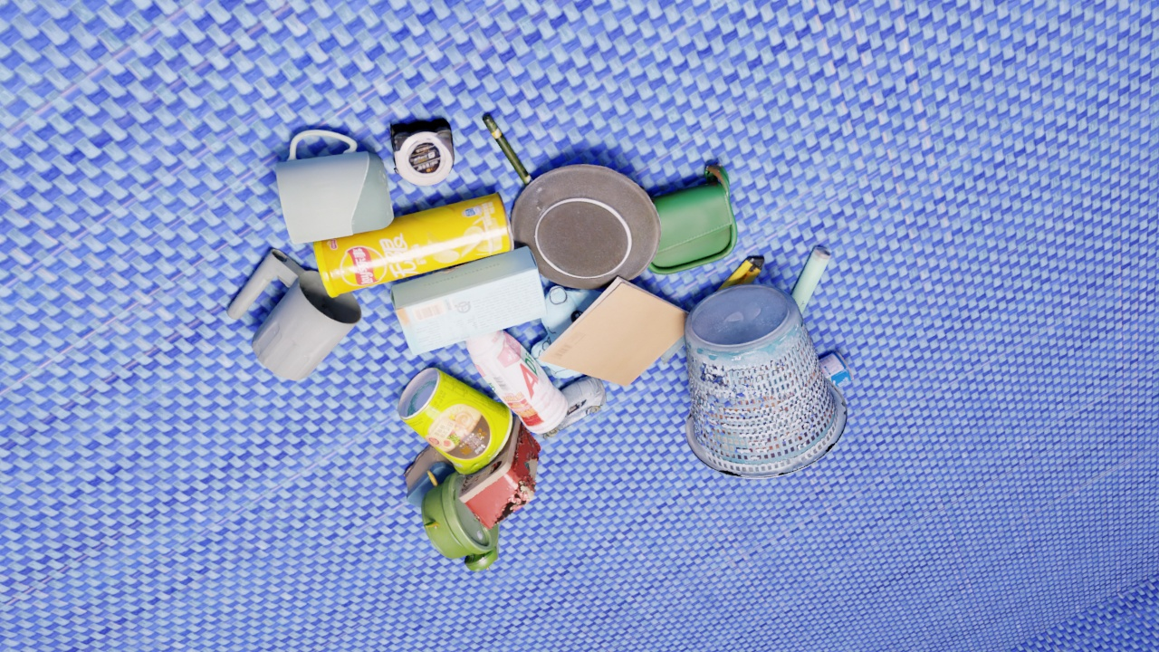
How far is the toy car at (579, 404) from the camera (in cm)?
118.4
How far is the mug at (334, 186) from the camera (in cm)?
86.3
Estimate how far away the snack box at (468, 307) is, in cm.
98.1
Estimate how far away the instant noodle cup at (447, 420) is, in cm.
110.2
